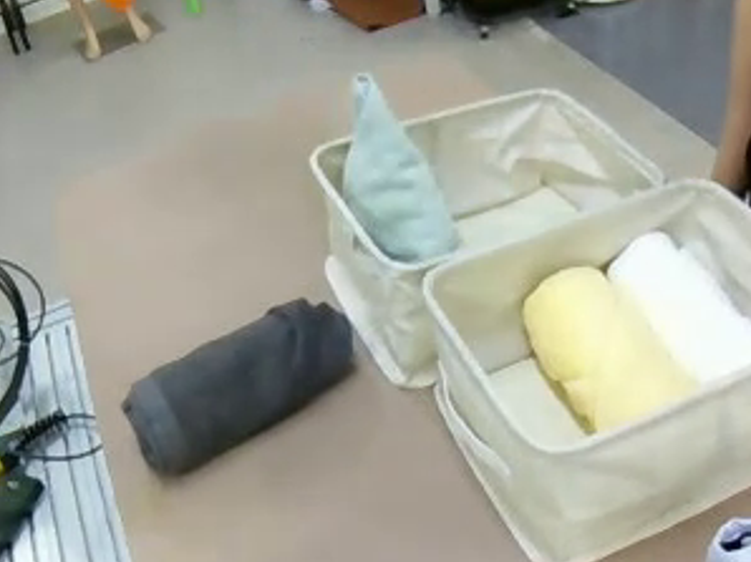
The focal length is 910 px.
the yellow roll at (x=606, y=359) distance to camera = 70 cm
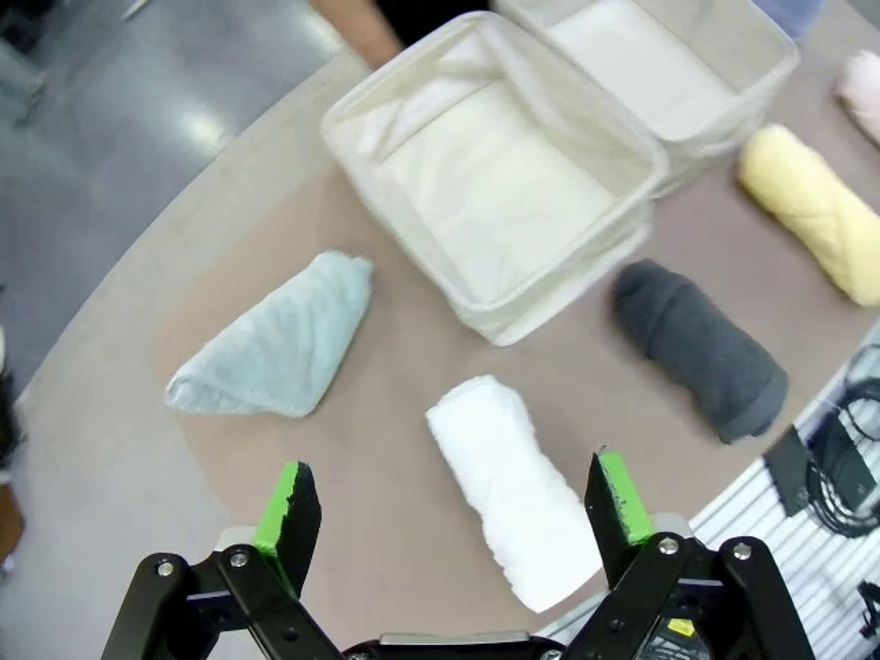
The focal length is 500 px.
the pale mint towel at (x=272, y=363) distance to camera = 45 cm
